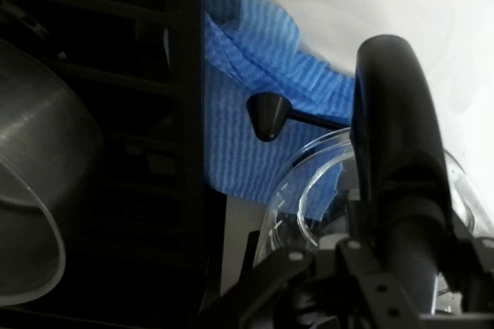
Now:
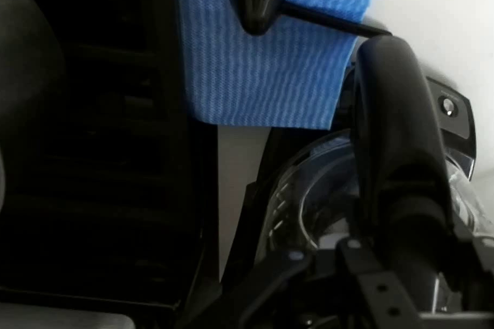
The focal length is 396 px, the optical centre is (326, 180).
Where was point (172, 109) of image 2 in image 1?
[191, 181]
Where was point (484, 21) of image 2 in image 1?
[458, 128]
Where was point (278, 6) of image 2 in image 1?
[286, 113]
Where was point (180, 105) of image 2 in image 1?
[198, 179]
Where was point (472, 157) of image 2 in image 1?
hidden
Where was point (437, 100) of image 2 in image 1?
hidden
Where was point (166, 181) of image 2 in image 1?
[181, 231]
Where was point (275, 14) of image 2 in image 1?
[283, 121]
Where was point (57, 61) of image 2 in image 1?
[99, 146]
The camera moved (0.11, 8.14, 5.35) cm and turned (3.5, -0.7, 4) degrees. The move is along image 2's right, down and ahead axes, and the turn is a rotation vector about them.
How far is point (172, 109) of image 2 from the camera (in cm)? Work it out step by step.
Match in image 1: (191, 181)
Lens distortion: small
With the camera's turn undone = (191, 181) rotated by (-3.5, 0.7, -4) degrees = (197, 214)
Disparity in y = 214 − 109 = 105 px
Pixels from centre = 214 − 180 = 34 px
Depth = (focal length × move down − pixels from centre × move ahead) / disparity = (396 × 8.14 − 34 × 5.35) / 105 = (3223.44 − 181.9) / 105 = 3041.54 / 105 = 29.0 cm
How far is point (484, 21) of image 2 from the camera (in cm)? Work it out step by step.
Match in image 1: (458, 128)
Lens distortion: small
With the camera's turn undone = (458, 128) rotated by (-3.5, 0.7, -4) degrees = (459, 143)
Disparity in y = 143 − 21 = 122 px
Pixels from centre = 143 − 180 = -37 px
Depth = (focal length × move down − pixels from centre × move ahead) / disparity = (396 × 8.14 − (-37) × 5.35) / 122 = (3223.44 − (-197.95)) / 122 = 3421.39 / 122 = 28.0 cm
